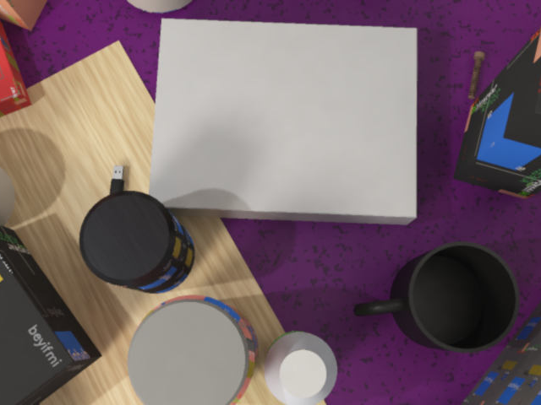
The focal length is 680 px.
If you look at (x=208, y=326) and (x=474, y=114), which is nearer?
(x=208, y=326)

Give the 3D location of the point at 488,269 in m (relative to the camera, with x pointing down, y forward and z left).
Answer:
(0.053, 0.530, -0.171)

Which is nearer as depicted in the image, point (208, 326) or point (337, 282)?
point (208, 326)

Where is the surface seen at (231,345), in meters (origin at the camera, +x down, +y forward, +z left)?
(0.090, 0.423, 0.025)

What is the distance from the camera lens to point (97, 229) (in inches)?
18.10

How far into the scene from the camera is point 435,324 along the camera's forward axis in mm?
564

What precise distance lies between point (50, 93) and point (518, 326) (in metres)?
0.456

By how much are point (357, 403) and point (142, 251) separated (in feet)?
0.754

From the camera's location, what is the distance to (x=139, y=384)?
1.374 feet

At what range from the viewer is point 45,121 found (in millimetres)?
601

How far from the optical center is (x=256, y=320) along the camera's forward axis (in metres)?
0.568

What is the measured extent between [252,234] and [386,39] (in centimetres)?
20.1

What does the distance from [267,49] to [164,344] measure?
0.880 feet

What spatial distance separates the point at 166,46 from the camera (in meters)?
0.567

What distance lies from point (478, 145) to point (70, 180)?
34.4 cm

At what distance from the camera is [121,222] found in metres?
0.460

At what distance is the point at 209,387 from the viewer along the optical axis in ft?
1.372

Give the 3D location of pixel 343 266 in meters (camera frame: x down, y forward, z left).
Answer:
(0.055, 0.578, -0.063)

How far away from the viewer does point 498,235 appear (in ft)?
1.908

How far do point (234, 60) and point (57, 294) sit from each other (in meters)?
0.246
